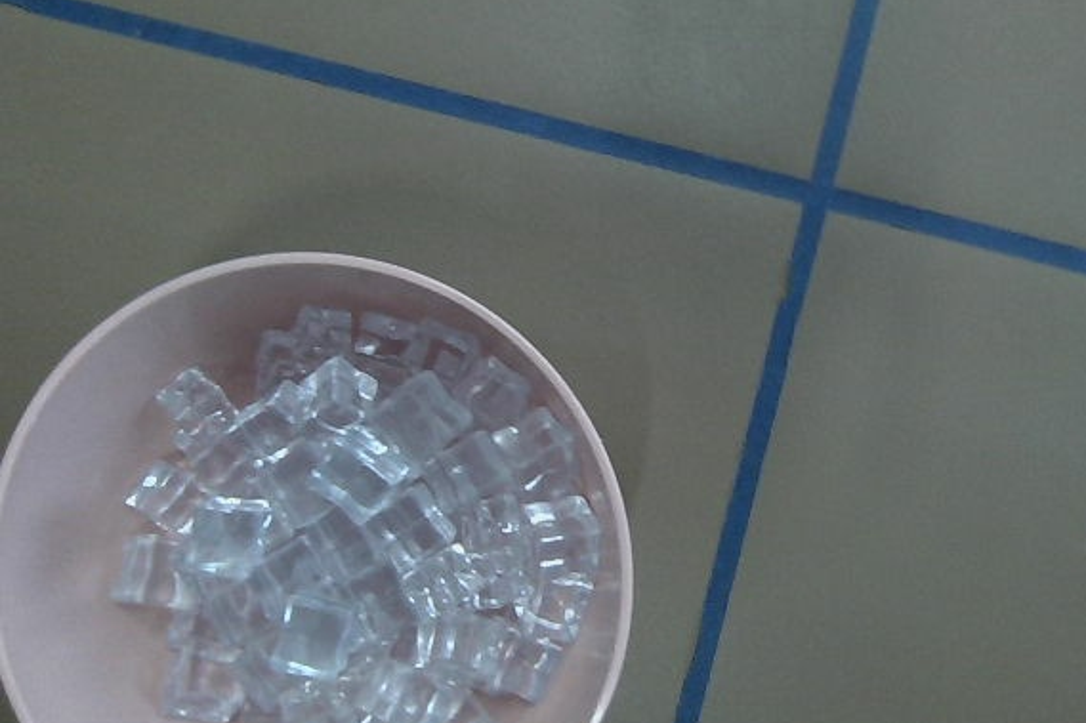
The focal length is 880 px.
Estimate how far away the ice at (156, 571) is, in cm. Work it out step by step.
Physical span ≈ 2.6 cm
Opposite edges: (152, 604), (161, 534)
Apparent span = √((161 − 152)² + (604 − 534)²) = 71 px
Depth = focal length × physical span ÷ apparent span = 880 × 2.6 ÷ 71 = 32.2 cm
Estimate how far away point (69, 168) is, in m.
0.37
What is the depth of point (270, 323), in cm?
32.1
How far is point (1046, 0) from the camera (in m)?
0.37
